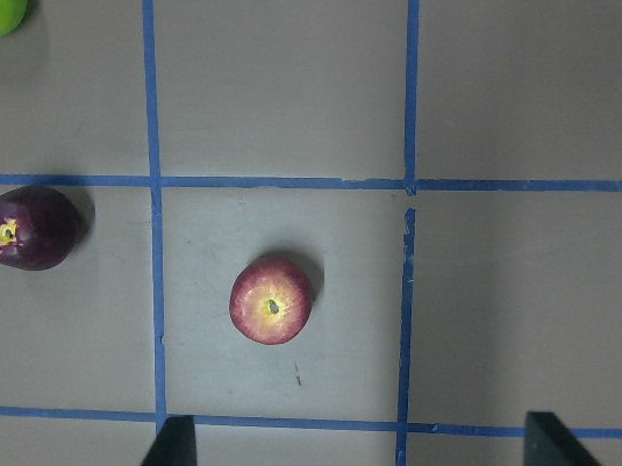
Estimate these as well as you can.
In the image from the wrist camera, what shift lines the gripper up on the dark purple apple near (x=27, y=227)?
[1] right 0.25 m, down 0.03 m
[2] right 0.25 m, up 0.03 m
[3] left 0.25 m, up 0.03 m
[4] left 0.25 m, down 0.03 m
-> 3
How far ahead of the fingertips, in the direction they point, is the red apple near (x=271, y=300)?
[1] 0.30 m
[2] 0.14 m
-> 1
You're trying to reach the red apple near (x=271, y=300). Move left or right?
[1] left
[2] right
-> 1
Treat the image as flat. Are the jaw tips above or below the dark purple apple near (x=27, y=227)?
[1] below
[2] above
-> 1
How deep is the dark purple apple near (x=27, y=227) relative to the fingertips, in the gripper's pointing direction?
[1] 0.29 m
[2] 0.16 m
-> 1
